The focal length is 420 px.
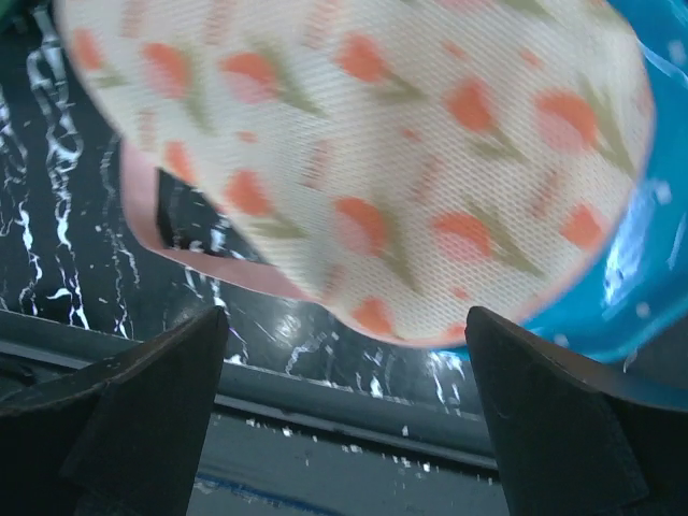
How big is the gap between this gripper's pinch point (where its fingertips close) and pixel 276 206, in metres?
0.067

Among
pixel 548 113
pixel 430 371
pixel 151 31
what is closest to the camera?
pixel 548 113

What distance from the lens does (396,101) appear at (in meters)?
0.176

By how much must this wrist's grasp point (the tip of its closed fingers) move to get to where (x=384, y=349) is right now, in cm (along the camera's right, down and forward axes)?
(2.5, 3.6, 12.0)

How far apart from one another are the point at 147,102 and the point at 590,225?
218 millimetres

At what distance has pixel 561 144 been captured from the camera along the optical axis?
176mm

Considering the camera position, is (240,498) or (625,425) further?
(240,498)

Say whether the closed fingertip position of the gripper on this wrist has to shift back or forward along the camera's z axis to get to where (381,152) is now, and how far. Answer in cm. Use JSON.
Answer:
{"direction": "forward", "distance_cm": 3.2}

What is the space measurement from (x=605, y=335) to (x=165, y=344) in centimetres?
21.4

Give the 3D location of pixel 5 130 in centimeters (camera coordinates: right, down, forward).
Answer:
(-24.1, -9.3, 29.3)

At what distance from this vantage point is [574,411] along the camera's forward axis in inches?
3.09

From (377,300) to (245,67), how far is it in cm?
12.1

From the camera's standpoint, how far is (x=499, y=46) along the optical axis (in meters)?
0.169

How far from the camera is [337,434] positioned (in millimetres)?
293

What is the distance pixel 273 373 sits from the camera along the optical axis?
29.3 cm

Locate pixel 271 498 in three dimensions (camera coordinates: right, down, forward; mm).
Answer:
(-58, 176, 313)

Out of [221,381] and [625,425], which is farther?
[221,381]

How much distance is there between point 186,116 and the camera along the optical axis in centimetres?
20.0

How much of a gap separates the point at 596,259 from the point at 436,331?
0.314 feet

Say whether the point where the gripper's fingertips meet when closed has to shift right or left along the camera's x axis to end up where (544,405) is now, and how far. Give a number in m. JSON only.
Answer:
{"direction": "right", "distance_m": 0.044}

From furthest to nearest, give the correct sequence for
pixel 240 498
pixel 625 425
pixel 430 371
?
pixel 240 498, pixel 430 371, pixel 625 425

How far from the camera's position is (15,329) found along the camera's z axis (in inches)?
13.31

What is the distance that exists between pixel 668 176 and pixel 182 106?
0.779 ft

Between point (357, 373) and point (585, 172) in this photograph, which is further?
point (357, 373)

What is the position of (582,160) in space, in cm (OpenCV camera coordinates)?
(9.9, -4.3, 17.7)

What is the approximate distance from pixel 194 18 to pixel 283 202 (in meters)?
0.098

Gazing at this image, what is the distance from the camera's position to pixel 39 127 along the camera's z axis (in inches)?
11.28
